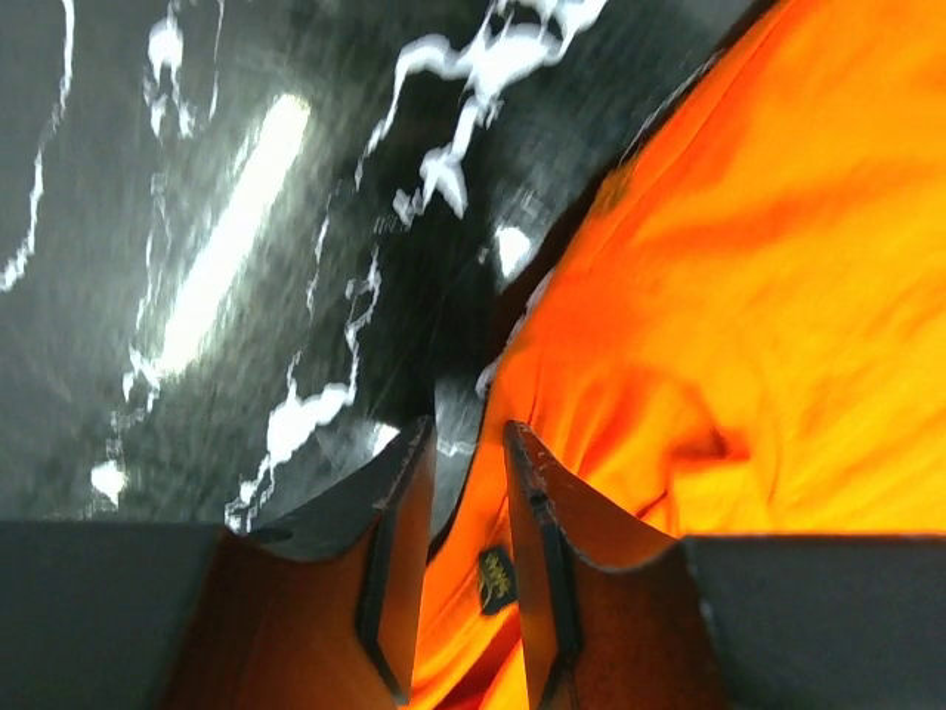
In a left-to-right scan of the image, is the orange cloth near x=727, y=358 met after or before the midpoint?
after

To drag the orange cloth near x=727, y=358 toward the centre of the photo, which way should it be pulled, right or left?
left

